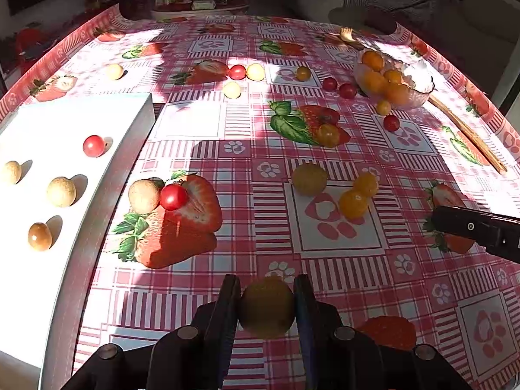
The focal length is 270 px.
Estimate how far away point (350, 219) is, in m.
0.202
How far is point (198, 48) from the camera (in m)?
0.382
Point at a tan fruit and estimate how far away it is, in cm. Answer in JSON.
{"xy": [144, 196], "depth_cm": 17.1}
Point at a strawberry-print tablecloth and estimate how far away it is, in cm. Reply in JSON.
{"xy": [247, 161], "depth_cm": 22.6}
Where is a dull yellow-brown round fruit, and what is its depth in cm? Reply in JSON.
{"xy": [267, 306], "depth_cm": 10.3}
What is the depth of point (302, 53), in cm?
40.2
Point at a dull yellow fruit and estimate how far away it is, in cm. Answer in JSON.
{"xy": [309, 179], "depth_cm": 19.6}
